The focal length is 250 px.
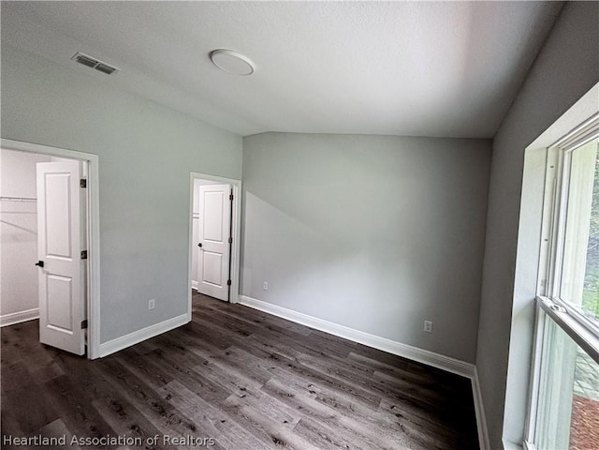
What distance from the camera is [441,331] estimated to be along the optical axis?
2.63 m

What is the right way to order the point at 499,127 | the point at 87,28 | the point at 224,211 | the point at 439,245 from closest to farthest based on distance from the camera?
1. the point at 87,28
2. the point at 499,127
3. the point at 439,245
4. the point at 224,211

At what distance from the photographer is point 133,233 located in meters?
2.71

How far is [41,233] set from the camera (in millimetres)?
2625

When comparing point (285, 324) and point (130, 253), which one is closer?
point (130, 253)

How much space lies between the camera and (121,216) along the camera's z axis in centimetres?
259

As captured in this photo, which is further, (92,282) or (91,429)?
(92,282)

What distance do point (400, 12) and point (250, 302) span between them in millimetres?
3837

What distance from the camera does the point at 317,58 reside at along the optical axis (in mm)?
1501

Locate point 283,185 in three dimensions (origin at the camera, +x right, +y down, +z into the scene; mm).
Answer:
(-241, -584, 3613)

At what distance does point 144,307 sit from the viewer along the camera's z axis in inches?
113

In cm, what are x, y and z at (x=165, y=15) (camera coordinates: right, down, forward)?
(-71, -111, 131)

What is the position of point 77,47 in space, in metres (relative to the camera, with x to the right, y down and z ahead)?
(-1.60, -1.27, 1.76)

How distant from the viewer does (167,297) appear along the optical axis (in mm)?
3096

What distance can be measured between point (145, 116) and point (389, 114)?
101 inches

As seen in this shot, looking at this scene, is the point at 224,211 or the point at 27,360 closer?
the point at 27,360

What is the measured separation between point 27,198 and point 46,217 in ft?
3.66

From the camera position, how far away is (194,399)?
2010 mm

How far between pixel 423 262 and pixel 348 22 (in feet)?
7.65

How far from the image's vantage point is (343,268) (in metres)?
3.15

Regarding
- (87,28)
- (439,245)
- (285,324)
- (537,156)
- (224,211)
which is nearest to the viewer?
(537,156)

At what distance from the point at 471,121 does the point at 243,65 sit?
6.10ft

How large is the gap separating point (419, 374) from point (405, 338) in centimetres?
38
